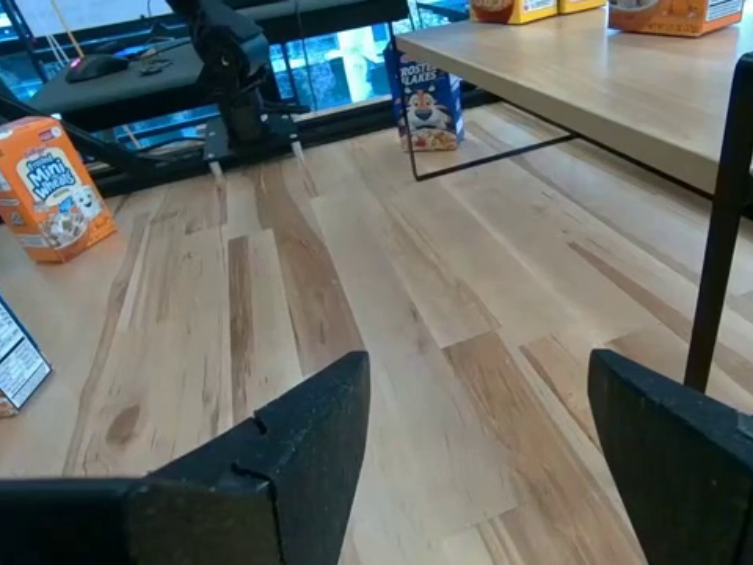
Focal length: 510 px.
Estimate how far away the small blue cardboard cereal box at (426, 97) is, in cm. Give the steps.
True size: about 8.0 cm
Opposite edges: (392, 100), (460, 95)
Apparent size = sqrt((460 - 392)^2 + (100 - 95)^2) = 68 px
Depth = focal length * true size / apparent size = 510 * 8.0 / 68 = 60.0 cm
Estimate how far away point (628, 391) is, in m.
0.087
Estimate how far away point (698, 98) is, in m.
0.218
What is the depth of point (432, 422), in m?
0.280
